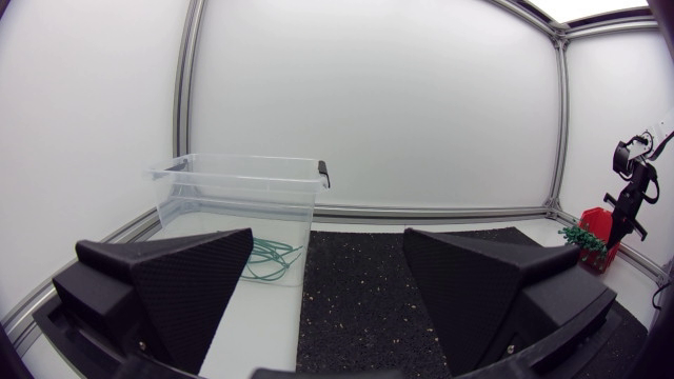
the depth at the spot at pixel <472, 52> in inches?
22.5
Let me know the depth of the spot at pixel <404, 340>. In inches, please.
8.7
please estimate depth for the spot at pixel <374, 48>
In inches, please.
22.4
